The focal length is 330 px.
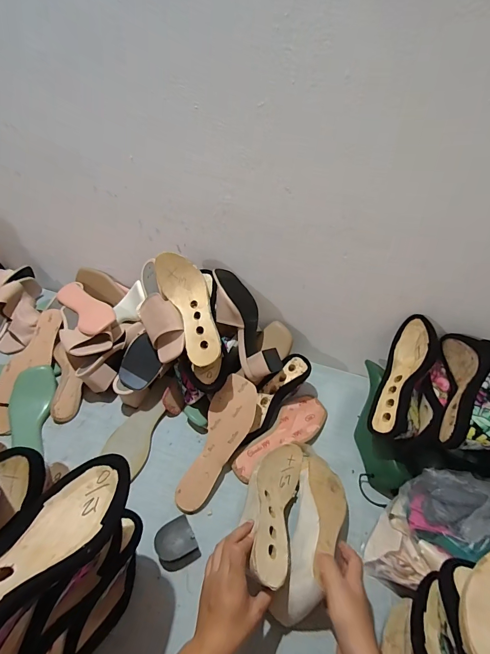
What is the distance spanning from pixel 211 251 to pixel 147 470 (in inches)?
17.29

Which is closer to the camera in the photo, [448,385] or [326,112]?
[326,112]

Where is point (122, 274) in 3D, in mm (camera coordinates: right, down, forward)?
(-295, -127, 803)

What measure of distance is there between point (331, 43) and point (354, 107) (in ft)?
0.27

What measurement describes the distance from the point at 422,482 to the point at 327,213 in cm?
46.1

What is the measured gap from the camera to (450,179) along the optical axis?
0.54 metres

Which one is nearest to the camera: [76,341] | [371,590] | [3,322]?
[371,590]

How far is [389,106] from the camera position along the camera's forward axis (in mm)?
476

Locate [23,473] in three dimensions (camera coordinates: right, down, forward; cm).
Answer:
(-24.7, 16.3, 37.2)

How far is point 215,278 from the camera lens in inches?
26.49

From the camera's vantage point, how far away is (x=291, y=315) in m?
0.73

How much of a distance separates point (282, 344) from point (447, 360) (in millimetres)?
317

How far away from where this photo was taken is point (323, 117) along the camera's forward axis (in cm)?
49.2

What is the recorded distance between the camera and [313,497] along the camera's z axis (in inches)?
20.54

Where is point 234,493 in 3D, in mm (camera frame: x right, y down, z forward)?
(-18, 291, 582)

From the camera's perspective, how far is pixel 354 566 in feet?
1.36

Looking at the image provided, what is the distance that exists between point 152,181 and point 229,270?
0.746 ft

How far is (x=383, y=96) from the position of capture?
1.542ft

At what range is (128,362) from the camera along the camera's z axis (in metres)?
0.68

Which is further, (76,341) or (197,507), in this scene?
(76,341)

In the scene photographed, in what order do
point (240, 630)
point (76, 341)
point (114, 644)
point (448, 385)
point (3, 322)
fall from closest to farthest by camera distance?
point (240, 630)
point (114, 644)
point (448, 385)
point (76, 341)
point (3, 322)

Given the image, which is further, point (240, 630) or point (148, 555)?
point (148, 555)

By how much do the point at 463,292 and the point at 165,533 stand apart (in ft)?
2.15
